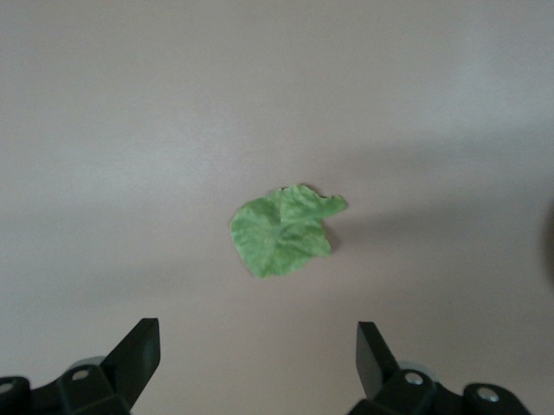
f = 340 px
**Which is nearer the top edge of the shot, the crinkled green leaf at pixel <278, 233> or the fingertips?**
The crinkled green leaf at pixel <278, 233> is nearer the top of the shot than the fingertips.

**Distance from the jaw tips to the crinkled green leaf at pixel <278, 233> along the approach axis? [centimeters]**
I'd say 22.1 centimeters.

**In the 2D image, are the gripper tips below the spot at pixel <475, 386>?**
No.

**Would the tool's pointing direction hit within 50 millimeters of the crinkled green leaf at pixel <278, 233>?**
yes

